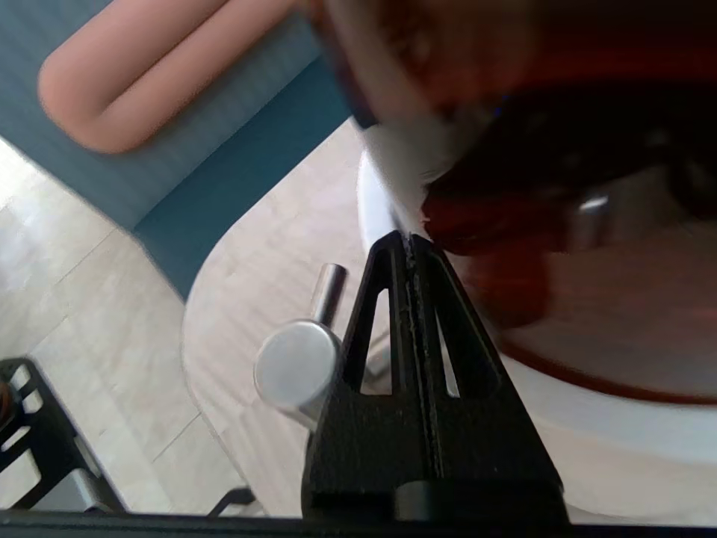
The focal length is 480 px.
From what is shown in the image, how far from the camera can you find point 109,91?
0.915 m

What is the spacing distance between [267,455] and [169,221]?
790 mm

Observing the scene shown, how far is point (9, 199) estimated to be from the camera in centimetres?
244.8

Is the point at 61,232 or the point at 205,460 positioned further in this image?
the point at 61,232

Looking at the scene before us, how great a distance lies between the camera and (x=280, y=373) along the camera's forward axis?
0.127 m

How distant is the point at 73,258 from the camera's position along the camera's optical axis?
1.996 meters

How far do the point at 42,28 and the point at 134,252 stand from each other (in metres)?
1.133

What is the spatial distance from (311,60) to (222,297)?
2.818 feet

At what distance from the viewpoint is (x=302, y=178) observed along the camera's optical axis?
0.547 m

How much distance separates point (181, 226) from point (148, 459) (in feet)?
2.504

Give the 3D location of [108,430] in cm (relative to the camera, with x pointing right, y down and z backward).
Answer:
(-77.8, 50.1, -149.1)

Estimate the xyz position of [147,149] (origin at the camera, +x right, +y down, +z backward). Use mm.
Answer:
(-461, -260, -1053)

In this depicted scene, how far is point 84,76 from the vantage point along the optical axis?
88.3 centimetres

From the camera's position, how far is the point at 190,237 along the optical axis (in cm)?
101.2

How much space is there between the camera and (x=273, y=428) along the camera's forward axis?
0.413 meters

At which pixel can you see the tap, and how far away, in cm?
(297,367), 12.6 cm

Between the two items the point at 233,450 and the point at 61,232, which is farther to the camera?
the point at 61,232

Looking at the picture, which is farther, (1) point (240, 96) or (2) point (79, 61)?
(1) point (240, 96)
